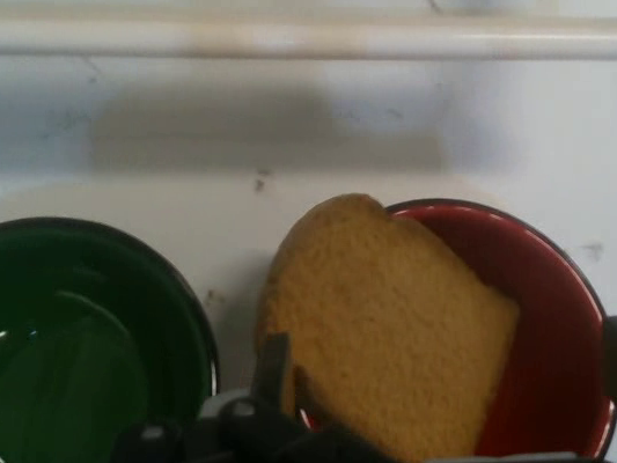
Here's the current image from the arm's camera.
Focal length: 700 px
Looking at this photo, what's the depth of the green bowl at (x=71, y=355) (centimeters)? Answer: 36.0
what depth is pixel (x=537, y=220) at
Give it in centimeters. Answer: 41.3
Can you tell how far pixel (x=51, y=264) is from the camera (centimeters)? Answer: 34.0
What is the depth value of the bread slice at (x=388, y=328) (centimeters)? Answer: 31.8
